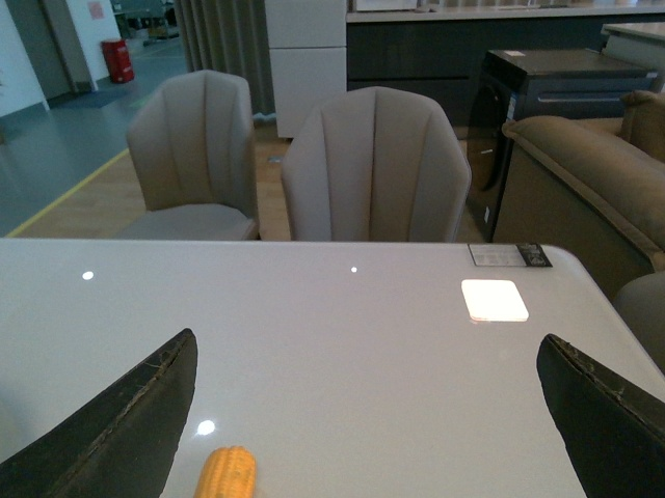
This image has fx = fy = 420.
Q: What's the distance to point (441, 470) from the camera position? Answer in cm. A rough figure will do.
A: 43
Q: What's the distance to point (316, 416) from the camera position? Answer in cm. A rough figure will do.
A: 48
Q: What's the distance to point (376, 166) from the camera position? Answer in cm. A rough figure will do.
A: 101
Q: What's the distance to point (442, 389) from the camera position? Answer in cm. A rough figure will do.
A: 52
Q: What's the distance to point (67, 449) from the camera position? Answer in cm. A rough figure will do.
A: 6
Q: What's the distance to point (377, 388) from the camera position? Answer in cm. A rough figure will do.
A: 52
